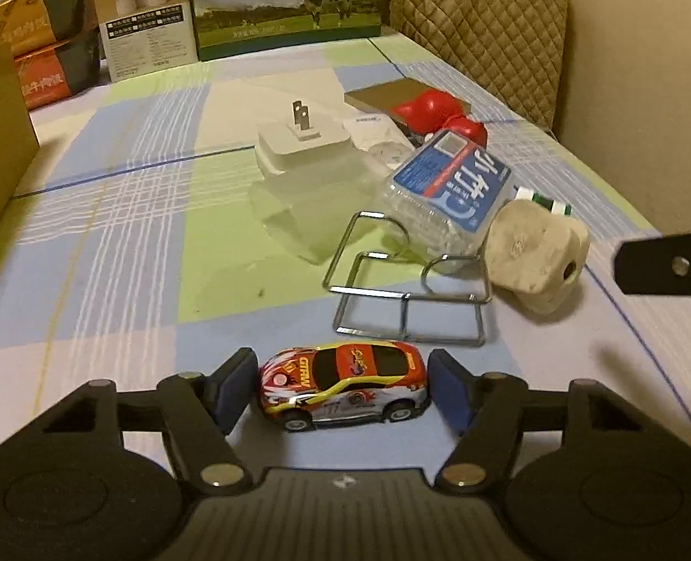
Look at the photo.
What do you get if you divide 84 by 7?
It's 12

Range to the desk near 121,260 in cm?
22.1cm.

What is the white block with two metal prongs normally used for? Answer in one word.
Charging

How much distance separates the camera from point 24,233 in cm?
24.2cm.

How far is the blue label near 451,194 from where the picture was taken in cm?
19.8cm.

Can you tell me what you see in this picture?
My black gripper is around a small red, yellow and white toy car on a checked tablecloth, with a bent wire stand, a white plug, a clear container with a blue label and other small items behind it.

Does the gap between the lens and the white plug adapter near 307,147 exceed 10cm? (yes/no)
Yes.

